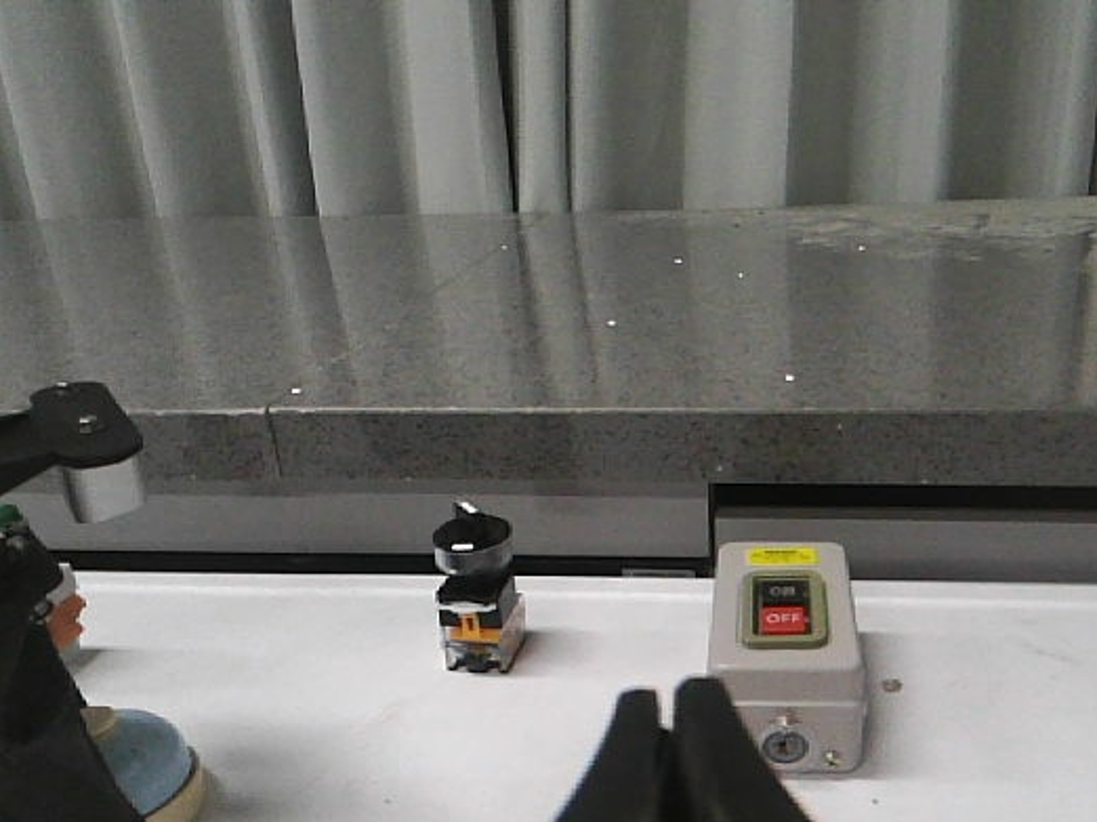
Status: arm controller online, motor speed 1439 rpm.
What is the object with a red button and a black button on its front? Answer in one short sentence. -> It is an on/off switch box.
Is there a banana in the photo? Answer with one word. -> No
What distance is the grey box at pixel x=789, y=680 from the camera at? -> 379 mm
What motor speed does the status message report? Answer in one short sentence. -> The reported motor speed is 1439 rpm.
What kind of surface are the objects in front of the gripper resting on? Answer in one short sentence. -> They are resting on a flat white surface.
Do you know how wide the grey box at pixel x=789, y=680 is? -> 56 mm
